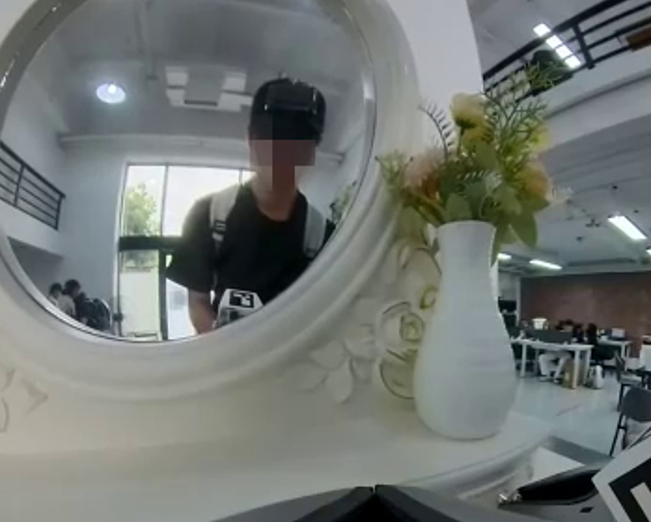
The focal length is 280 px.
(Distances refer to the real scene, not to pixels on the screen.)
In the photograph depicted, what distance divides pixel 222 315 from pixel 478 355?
0.228 metres

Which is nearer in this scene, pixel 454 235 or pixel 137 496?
pixel 137 496

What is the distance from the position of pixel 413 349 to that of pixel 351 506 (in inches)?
8.45

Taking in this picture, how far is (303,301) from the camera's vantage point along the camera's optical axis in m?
0.256

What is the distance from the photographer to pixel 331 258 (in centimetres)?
27.3

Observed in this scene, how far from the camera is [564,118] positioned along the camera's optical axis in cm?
178.8

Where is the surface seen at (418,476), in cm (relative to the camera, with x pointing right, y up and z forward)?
(6.2, -14.8, 14.9)

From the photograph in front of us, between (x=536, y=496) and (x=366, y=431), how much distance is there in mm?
169

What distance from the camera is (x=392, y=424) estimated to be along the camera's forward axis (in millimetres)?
241

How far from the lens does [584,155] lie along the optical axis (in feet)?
6.315

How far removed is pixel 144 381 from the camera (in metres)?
0.204

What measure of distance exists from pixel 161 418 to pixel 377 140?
347 millimetres

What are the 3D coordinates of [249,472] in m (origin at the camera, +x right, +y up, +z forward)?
(-0.063, -0.150, 0.169)

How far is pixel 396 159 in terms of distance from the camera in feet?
0.946

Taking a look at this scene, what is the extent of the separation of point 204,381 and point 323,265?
0.147m

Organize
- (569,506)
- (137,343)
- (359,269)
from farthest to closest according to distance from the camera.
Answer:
(359,269), (137,343), (569,506)

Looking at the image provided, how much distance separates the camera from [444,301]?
24.2 centimetres

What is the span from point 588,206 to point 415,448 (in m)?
4.338

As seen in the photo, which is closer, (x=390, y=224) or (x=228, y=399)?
(x=228, y=399)

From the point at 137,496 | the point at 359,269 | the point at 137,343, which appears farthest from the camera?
the point at 359,269

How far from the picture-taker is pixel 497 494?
15.3cm

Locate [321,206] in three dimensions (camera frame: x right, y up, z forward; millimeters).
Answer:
(-4, 58, 307)
